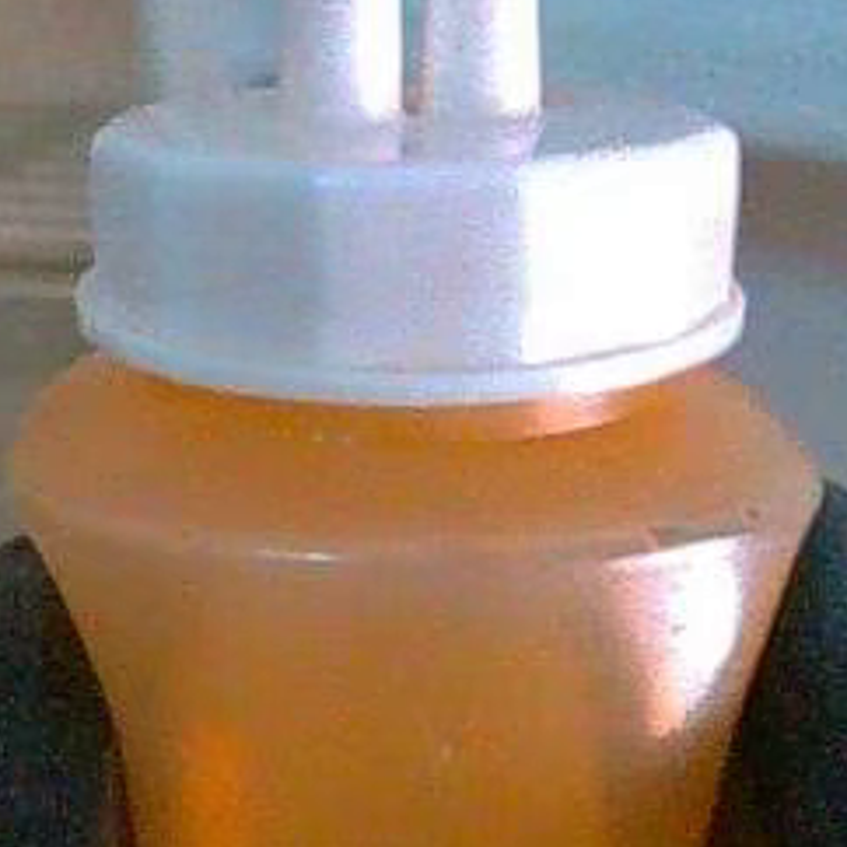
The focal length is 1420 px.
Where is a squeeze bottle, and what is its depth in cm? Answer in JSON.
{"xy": [414, 526], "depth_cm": 6.3}
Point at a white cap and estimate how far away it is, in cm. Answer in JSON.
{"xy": [306, 239], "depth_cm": 6.2}
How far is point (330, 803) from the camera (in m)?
0.069
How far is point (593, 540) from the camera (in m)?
0.063
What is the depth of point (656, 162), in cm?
6.3
